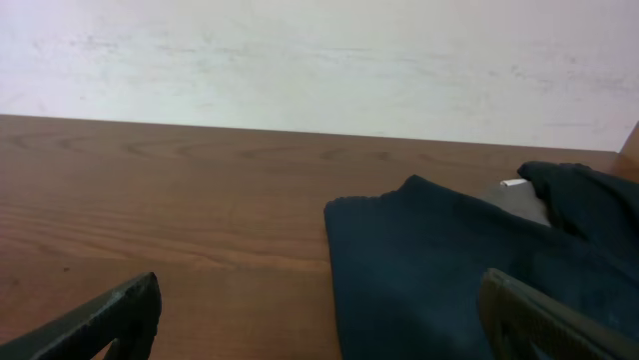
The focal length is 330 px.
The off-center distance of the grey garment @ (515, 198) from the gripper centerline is 0.252 m to the right.
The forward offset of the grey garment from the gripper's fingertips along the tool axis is 0.294 m.
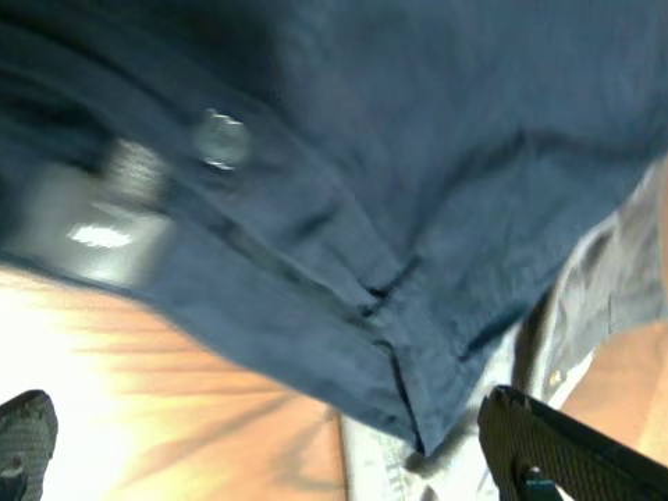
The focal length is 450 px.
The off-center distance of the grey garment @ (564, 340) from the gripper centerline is 0.250 m to the right.
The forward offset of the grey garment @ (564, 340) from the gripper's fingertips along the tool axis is 0.238 m.
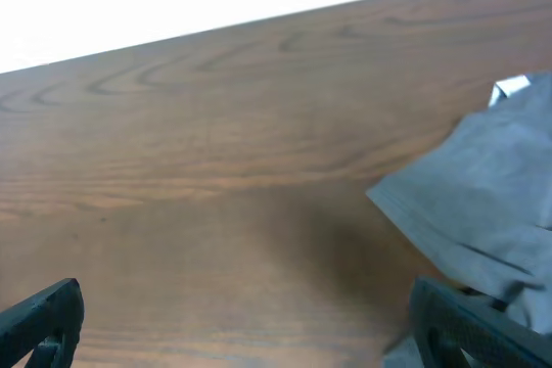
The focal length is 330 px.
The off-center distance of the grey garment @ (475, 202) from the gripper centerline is 0.217 m to the right.
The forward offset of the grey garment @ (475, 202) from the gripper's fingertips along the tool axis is 0.202 m.
